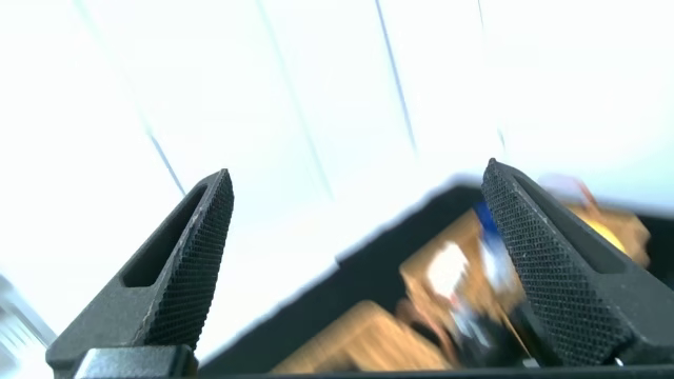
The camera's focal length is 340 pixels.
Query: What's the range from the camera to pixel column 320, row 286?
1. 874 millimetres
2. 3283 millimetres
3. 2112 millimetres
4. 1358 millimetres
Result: 1. 874 millimetres
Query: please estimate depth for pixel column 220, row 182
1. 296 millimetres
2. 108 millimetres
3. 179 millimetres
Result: 2. 108 millimetres
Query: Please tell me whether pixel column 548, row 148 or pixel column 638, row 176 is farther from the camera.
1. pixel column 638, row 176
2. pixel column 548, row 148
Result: 2. pixel column 548, row 148
